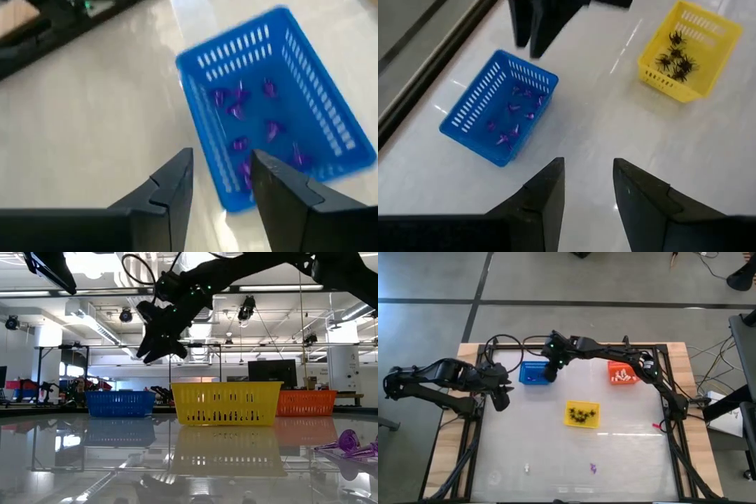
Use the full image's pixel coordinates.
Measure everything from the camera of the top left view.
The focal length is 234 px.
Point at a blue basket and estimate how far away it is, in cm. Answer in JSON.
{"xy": [278, 102], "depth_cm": 24.1}
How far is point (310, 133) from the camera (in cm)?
22.1
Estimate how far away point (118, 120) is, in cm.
29.9
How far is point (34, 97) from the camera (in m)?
0.360
